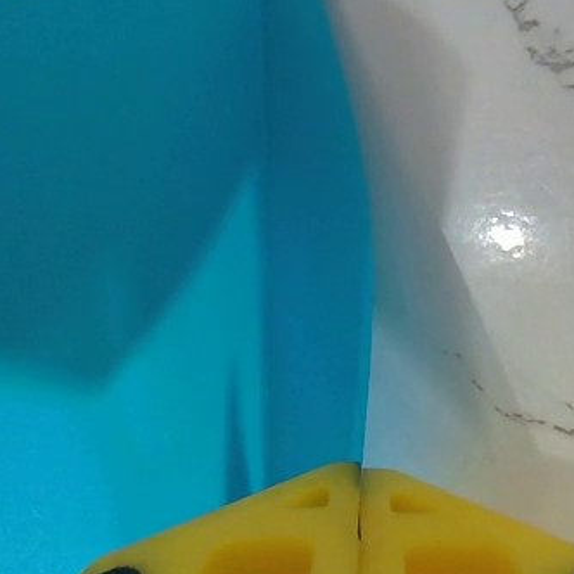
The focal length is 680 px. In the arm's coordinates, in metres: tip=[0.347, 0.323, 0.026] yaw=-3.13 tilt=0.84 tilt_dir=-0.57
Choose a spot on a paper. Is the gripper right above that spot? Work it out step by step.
Paper: at (90, 268)
Going straight down, the gripper lands at: (416, 479)
Offset right in the image ≈ -0.039 m
Offset up in the image ≈ 0.030 m
Image right, in the arm's axes = (cos(yaw), sin(yaw)) = (cos(-3.13), sin(-3.13)) = (-1.000, -0.012)
Image up, in the arm's axes = (-sin(yaw), cos(yaw)) = (0.012, -1.000)
Move = offset right · image right + offset up · image up = -0.039 · (-1.000, -0.012) + 0.030 · (0.012, -1.000) = (0.039, -0.030) m
Target = tip + move = (0.347, 0.323) + (0.039, -0.030) = (0.386, 0.293) m
Length of the move = √(0.039² + (-0.030)²) = 0.049 m
Lined up (within 0.02 m)? 0.049 ≥ 0.02, so no
